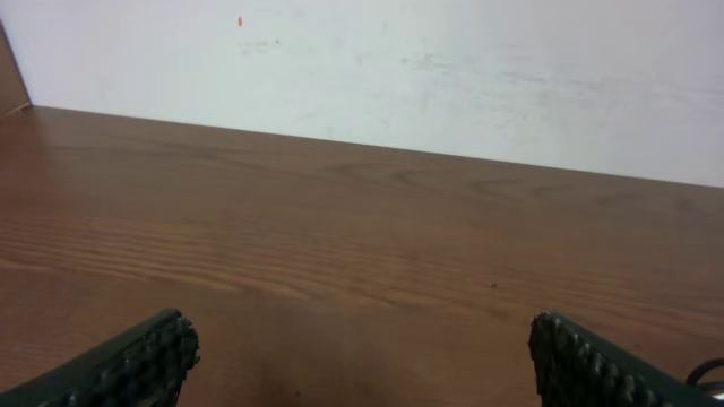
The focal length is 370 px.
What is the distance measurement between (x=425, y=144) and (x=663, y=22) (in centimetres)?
37.7

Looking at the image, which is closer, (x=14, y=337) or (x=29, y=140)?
(x=14, y=337)

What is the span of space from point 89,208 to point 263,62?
12.12 inches

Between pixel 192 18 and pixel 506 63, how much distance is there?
1.527 feet

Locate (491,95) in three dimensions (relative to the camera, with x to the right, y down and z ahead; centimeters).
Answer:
(19.8, -17.1, 57.6)

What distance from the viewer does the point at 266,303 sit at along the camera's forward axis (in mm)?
310

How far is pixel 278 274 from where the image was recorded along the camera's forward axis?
1.119 feet

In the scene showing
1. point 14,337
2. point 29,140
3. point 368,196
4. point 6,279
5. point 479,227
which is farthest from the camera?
point 29,140

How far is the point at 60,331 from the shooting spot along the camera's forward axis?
0.877 ft

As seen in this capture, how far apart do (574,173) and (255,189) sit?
509 mm

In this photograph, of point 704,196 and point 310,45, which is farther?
point 704,196

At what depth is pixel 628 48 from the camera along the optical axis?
1.766 feet

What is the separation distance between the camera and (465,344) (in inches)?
11.66

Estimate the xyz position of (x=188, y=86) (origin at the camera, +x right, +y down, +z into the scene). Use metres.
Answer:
(-0.278, -0.185, 0.574)

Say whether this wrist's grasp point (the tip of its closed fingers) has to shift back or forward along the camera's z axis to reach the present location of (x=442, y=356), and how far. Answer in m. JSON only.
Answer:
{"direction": "forward", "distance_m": 0.189}

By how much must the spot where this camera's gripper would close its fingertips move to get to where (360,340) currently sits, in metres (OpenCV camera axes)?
(-0.003, 0.074, 0.194)

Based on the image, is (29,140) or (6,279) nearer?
(6,279)

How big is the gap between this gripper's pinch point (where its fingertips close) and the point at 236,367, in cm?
20.3

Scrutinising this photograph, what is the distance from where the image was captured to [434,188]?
1.677 ft

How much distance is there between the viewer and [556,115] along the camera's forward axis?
591 mm

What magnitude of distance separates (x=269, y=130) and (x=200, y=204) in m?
0.227

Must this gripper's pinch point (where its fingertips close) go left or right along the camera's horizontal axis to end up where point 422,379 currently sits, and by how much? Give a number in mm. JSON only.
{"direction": "right", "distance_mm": 43}

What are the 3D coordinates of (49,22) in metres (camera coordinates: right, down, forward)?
(-0.458, -0.263, 0.527)

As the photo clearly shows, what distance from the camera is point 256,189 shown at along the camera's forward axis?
462mm

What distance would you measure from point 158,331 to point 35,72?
70.3 centimetres

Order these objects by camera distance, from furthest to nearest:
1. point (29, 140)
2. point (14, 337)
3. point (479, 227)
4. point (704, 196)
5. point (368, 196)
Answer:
point (704, 196)
point (29, 140)
point (368, 196)
point (479, 227)
point (14, 337)

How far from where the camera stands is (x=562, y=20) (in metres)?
0.519
